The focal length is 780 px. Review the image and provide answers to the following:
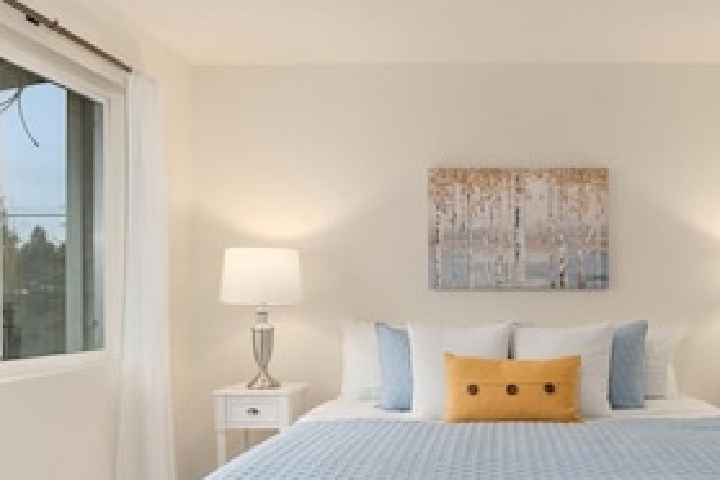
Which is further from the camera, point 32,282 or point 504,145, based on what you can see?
point 504,145

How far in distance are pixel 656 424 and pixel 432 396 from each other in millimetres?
934

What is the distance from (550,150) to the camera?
152 inches

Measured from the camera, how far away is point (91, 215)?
361 centimetres

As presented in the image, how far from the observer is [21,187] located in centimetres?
317

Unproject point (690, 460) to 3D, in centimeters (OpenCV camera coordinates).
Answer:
(93, 62, 202)

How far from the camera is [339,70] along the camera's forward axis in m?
4.11

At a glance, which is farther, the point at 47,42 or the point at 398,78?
the point at 398,78

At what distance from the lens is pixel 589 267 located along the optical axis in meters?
3.75

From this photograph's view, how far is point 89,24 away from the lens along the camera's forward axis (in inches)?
133

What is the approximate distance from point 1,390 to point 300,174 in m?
1.78

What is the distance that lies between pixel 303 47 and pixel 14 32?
1.30 metres

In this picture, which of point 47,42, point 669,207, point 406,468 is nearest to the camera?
point 406,468

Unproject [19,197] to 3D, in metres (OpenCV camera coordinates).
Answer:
(-1.19, -0.14, 3.15)

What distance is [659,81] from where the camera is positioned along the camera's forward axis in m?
3.77

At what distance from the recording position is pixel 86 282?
3.54 m

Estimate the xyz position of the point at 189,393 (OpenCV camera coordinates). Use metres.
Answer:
(-0.82, 0.78, 4.12)

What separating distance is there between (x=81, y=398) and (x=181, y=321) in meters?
0.88

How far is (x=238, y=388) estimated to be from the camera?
3.75 metres

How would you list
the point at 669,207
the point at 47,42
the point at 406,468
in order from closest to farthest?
the point at 406,468, the point at 47,42, the point at 669,207

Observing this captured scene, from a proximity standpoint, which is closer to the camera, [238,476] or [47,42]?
[238,476]

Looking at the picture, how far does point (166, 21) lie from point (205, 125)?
66 centimetres

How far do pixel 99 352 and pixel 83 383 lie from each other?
0.83 ft
